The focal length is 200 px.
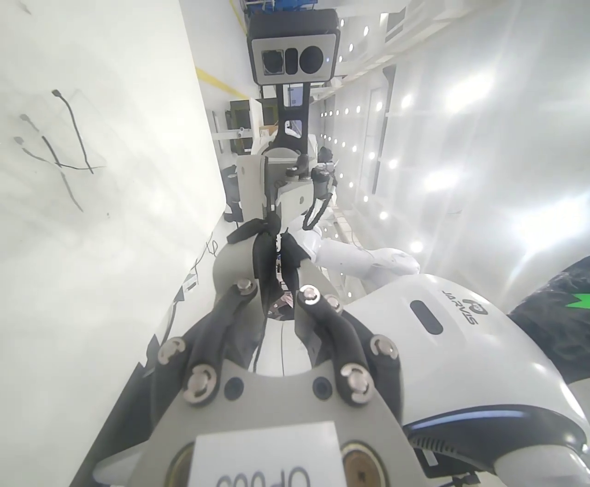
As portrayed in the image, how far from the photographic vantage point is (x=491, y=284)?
3522mm

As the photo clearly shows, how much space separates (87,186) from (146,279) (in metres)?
0.161

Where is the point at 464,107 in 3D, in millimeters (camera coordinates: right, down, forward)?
(3246, -2403, 3683)

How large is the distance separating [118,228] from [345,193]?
277.78 inches

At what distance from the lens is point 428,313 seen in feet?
1.169

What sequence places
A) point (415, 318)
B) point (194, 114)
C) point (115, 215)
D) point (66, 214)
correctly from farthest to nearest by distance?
point (194, 114) > point (415, 318) > point (115, 215) > point (66, 214)

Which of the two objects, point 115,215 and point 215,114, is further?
point 215,114

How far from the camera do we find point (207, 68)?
2.540m

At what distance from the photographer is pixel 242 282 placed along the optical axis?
96 mm

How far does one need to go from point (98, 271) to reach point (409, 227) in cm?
573.8

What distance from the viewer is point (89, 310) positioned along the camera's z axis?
0.248 m

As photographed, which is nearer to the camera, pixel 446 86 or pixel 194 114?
pixel 194 114

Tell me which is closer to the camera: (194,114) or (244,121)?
(194,114)

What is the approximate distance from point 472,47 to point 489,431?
5.663 m

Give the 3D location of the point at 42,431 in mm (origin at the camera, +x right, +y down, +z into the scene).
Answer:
(-230, 180, 195)

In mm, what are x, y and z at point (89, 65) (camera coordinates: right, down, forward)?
(-254, -231, 269)

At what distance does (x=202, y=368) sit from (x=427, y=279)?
47.6cm

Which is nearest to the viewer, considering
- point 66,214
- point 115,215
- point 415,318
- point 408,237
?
point 66,214

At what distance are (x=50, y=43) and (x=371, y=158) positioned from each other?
668.8cm

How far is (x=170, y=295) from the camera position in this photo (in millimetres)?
412

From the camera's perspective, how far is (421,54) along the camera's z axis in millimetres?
4366

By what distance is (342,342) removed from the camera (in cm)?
7.0

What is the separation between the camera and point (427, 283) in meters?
0.405
